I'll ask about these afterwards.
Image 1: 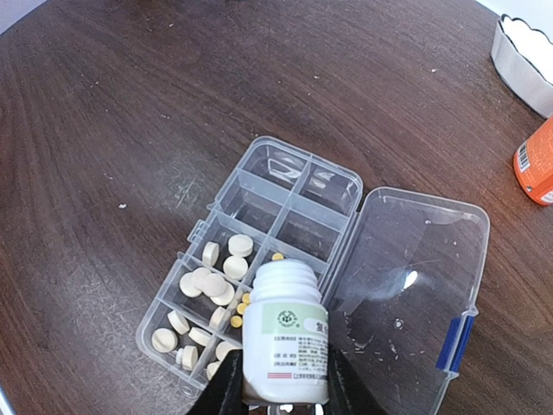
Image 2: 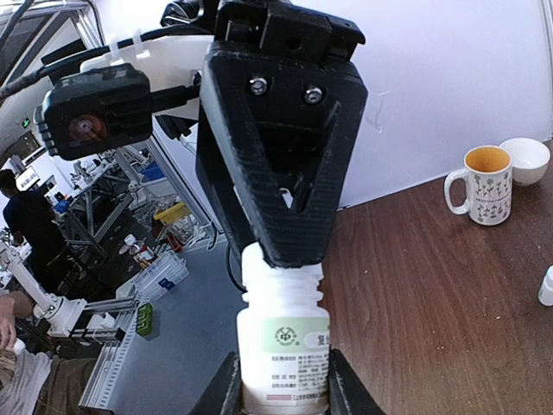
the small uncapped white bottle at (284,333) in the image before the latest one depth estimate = 3.1 in.
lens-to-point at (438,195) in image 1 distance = 6.6 in.
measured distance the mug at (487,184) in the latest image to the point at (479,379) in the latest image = 11.5 in.
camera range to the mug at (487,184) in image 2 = 15.3 in.
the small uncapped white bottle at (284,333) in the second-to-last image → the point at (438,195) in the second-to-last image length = 5.4 in.
